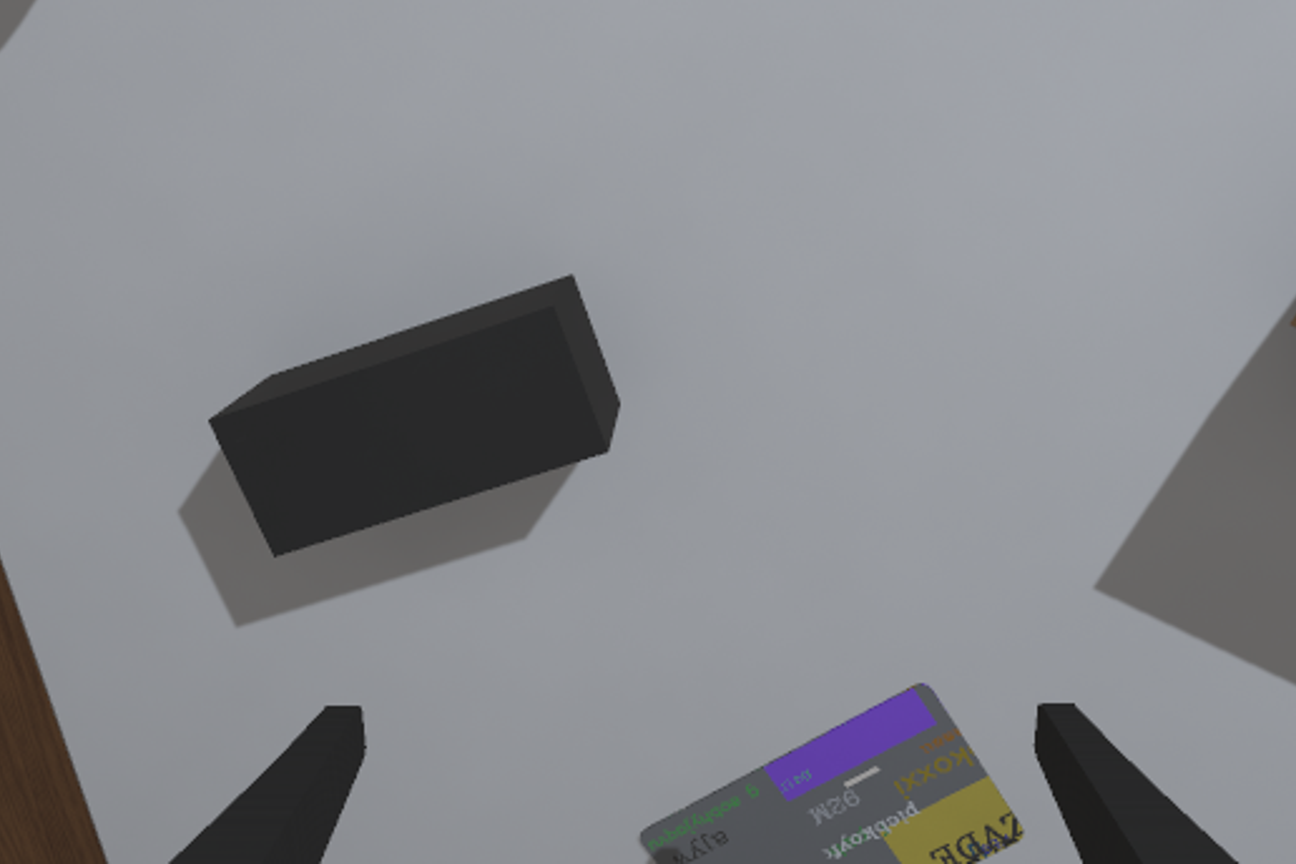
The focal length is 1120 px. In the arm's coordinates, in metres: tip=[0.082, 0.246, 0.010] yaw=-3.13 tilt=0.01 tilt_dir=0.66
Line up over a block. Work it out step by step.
Block: pixel (420, 418)
Spot straight below the gripper: (700, 498)
Gap right in the picture: about -0.056 m
Gap up in the picture: about 0.031 m
Picture right, in the arm's axes = (cos(yaw), sin(yaw)) = (cos(-3.13), sin(-3.13)) = (-1.000, -0.012)
Picture up, in the arm's axes = (-sin(yaw), cos(yaw)) = (0.012, -1.000)
Move = gap right * picture right + gap up * picture up = -0.056 * (-1.000, -0.012) + 0.031 * (0.012, -1.000) = (0.056, -0.030) m
Goal = tip + move = (0.082, 0.246) + (0.056, -0.030) = (0.138, 0.216) m
Distance to move = sqrt(0.056^2 + (-0.030)^2) = 0.064 m
Lined up already (within 0.02 m)? 0.064 >= 0.02, so no
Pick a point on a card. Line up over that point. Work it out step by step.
Card: pixel (852, 799)
Spot straight below the gripper: (700, 498)
Gap right in the picture: about 0.038 m
Gap up in the picture: about -0.082 m
Picture right, in the arm's axes = (cos(yaw), sin(yaw)) = (cos(-3.13), sin(-3.13)) = (-1.000, -0.012)
Picture up, in the arm's axes = (-sin(yaw), cos(yaw)) = (0.012, -1.000)
Move = gap right * picture right + gap up * picture up = 0.038 * (-1.000, -0.012) + (-0.082) * (0.012, -1.000) = (-0.039, 0.082) m
Goal = tip + move = (0.082, 0.246) + (-0.039, 0.082) = (0.043, 0.328) m
Distance to move = sqrt((-0.039)^2 + 0.082^2) = 0.091 m
Lined up already (within 0.02 m)? 0.091 >= 0.02, so no
